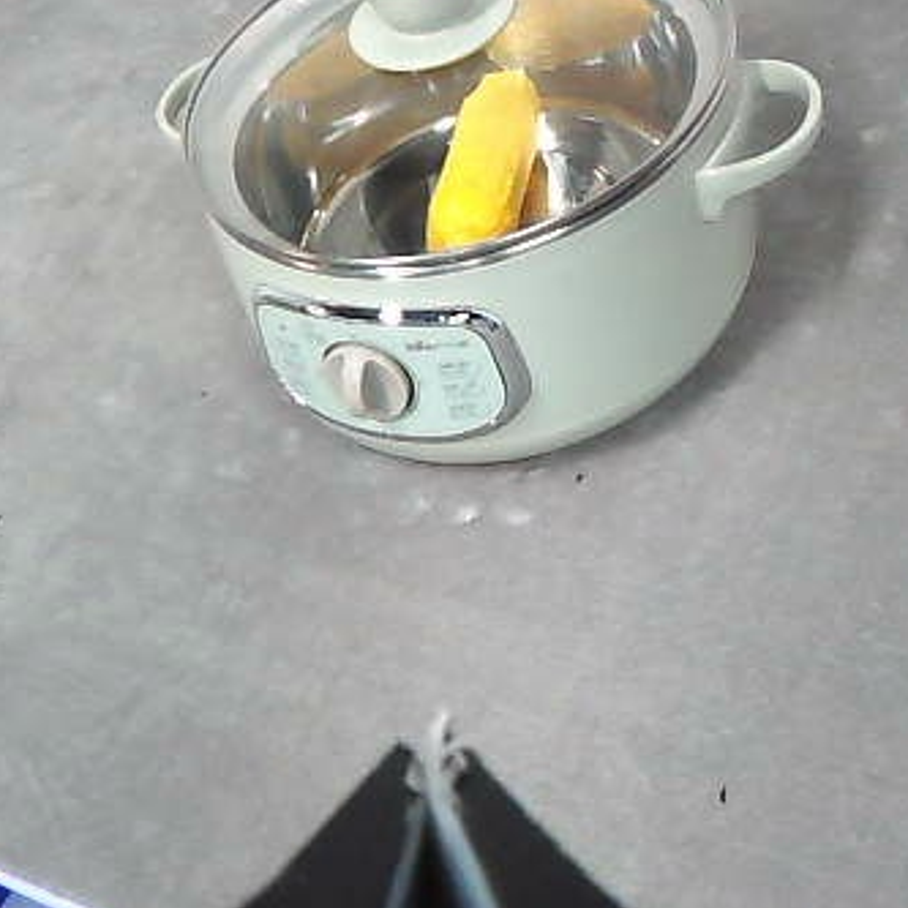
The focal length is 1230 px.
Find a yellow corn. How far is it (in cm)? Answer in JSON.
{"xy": [486, 162], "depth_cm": 51.1}
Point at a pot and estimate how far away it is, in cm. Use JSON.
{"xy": [486, 293], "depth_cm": 46.6}
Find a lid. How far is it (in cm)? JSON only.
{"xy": [475, 77], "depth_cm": 54.9}
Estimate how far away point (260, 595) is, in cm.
56.0
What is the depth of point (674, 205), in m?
0.475
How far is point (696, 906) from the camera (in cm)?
43.5
